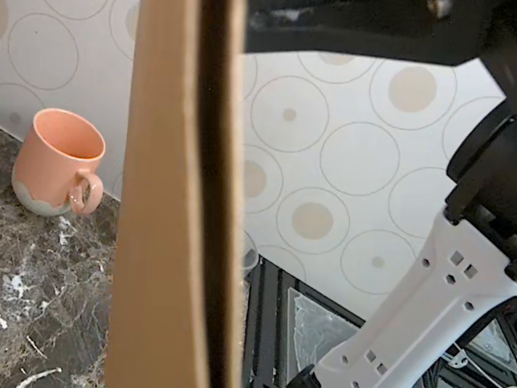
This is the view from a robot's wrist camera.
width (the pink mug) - 10.1 centimeters
